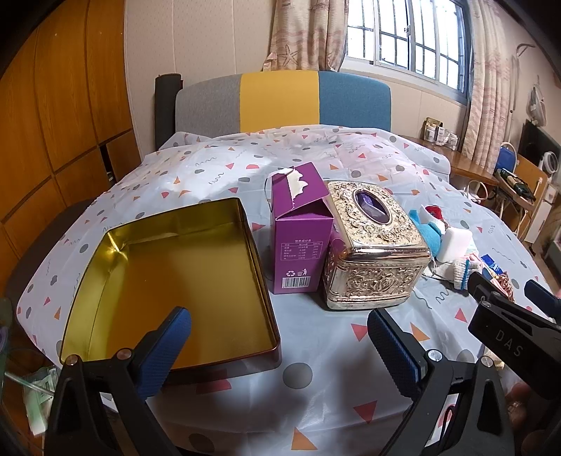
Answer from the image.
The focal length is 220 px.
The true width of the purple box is 6.1 centimetres.
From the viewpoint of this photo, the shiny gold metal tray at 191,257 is 33.1 centimetres away.
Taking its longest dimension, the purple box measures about 16.3 centimetres.
